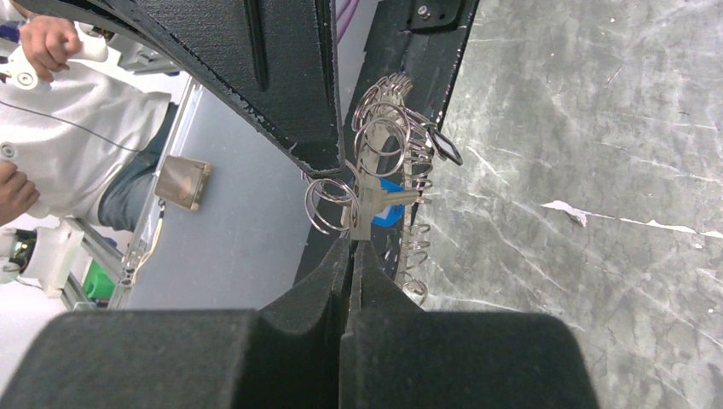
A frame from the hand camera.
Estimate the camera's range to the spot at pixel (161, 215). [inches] 25.0 in.
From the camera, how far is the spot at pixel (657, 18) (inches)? 10.2 in.
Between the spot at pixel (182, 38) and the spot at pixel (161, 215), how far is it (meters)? 0.620 m.
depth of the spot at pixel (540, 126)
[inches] 11.4 in.
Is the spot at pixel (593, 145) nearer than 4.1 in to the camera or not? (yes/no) No.
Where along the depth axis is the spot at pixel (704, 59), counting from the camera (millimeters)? 237 mm.
